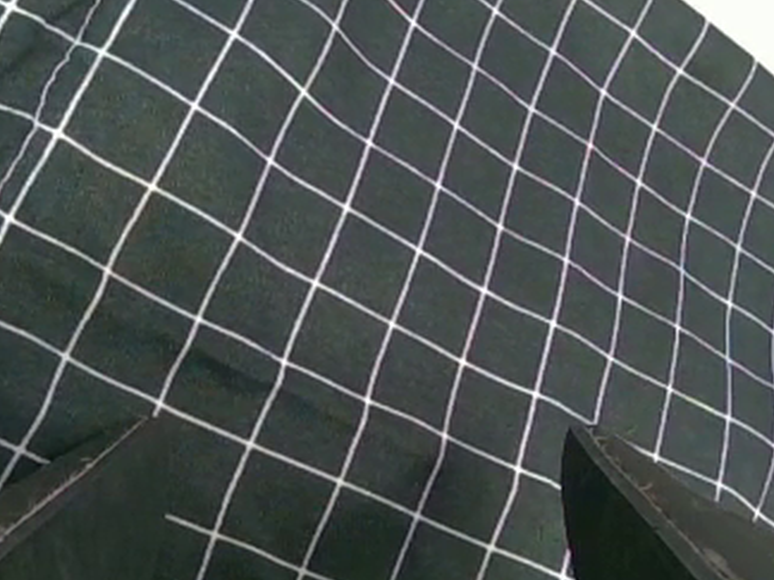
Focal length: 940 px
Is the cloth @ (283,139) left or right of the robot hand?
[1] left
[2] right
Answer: [1]
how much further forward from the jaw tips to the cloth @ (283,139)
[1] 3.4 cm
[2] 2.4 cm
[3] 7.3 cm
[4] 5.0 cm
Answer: [4]
